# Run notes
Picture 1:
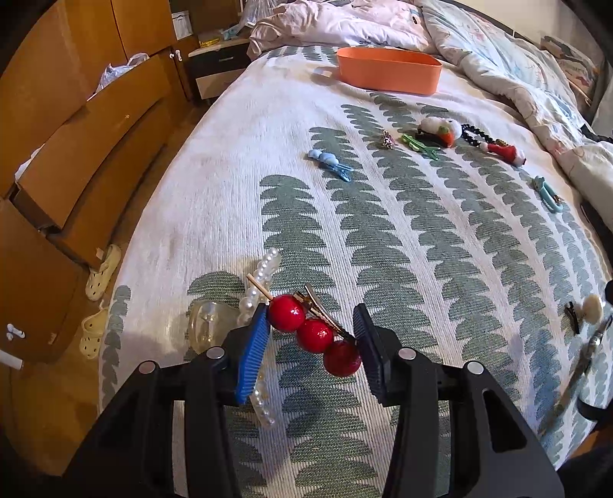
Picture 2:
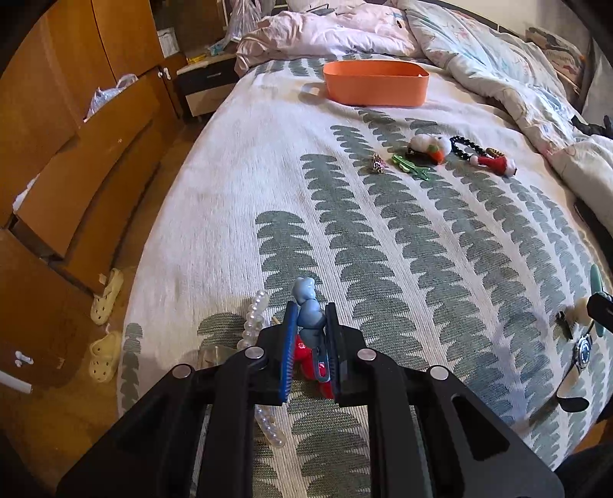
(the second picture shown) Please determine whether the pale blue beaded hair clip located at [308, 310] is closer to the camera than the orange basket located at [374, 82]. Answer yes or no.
Yes.
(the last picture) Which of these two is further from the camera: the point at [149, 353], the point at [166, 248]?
The point at [166, 248].
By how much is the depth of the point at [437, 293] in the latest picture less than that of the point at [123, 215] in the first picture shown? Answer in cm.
60.6 cm.
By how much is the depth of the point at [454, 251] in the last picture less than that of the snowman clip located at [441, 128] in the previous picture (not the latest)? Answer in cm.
3.6 cm.
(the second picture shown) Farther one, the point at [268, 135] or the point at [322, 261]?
The point at [268, 135].
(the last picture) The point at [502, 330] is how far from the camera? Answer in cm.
14.5 cm.
